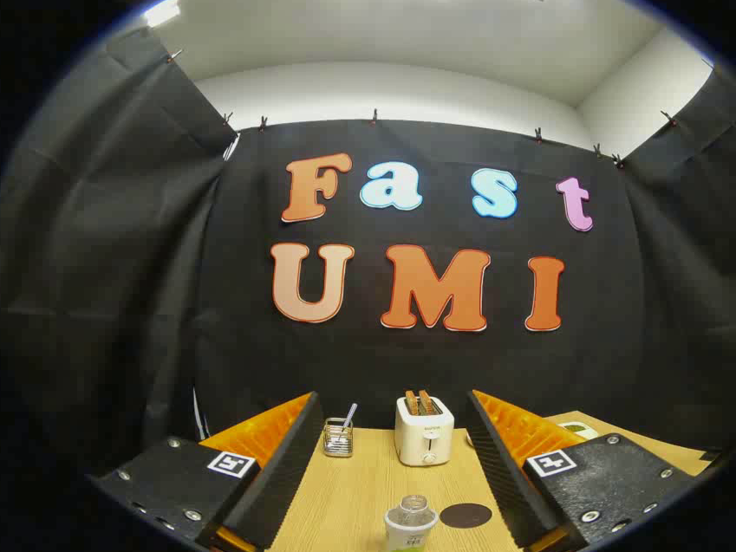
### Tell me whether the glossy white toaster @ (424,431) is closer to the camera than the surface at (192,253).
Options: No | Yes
Yes

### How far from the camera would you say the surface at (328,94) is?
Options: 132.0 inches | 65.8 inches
65.8 inches

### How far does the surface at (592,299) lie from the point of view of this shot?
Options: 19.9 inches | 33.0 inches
33.0 inches

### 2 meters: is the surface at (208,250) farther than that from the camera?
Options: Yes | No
No

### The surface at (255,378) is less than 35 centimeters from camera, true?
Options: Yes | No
No

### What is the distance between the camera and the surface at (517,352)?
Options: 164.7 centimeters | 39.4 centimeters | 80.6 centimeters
80.6 centimeters

